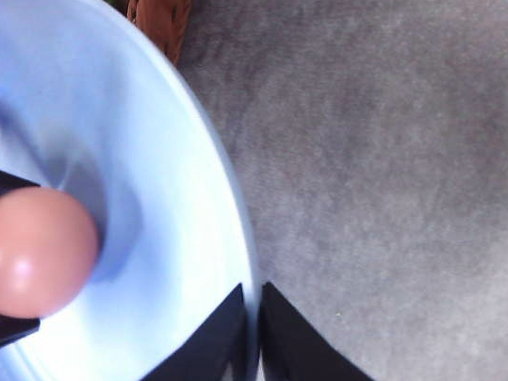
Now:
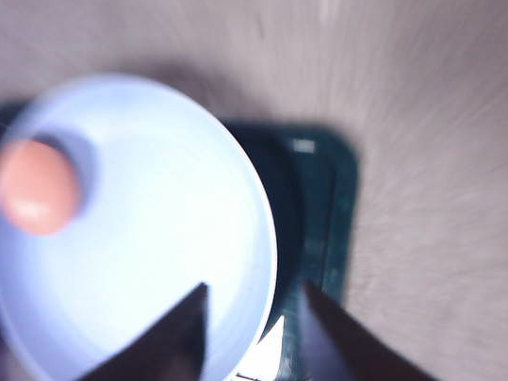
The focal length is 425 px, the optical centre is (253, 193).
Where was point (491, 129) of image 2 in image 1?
out of view
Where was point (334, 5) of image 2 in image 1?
out of view
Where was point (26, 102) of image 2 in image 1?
out of view
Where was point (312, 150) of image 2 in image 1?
out of view
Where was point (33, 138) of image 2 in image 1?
out of view
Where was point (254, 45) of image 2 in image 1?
out of view
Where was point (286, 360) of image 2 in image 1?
out of view
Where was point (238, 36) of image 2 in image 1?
out of view
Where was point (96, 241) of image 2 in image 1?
out of view
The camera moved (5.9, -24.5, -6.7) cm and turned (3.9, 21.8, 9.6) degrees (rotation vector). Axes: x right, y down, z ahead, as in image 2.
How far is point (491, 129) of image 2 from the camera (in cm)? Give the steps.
Same point in image 1: out of view, so can't triangulate
Depth by eye ≈ 23.5 cm
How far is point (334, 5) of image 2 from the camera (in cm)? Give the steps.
Same point in image 1: out of view, so can't triangulate
Depth by eye ≈ 25.5 cm
